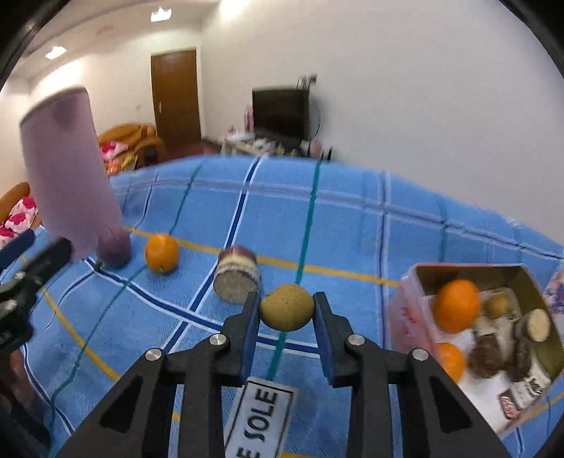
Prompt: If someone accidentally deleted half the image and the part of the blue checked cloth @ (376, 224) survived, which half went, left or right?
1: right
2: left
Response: 2

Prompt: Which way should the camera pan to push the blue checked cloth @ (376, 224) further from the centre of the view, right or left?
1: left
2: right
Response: 1

